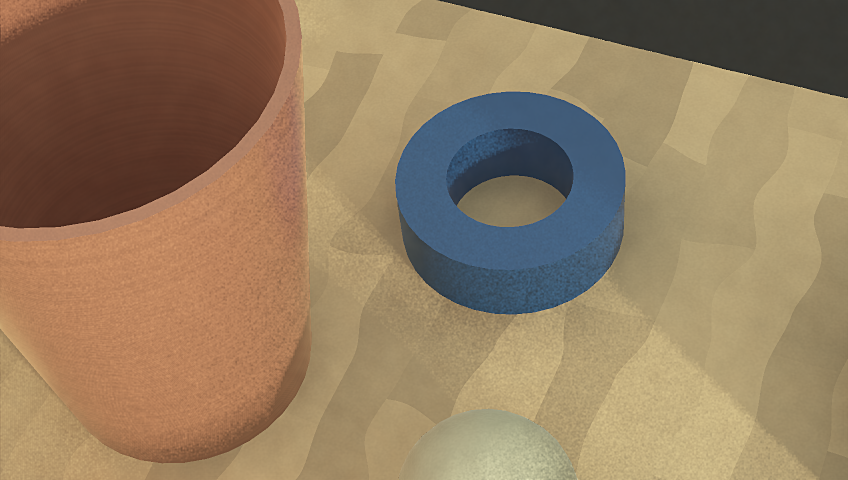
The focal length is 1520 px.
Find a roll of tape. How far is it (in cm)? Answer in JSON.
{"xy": [518, 254], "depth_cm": 36.7}
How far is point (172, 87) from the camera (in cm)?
35.4
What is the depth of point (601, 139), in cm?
38.6
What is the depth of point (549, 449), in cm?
31.7
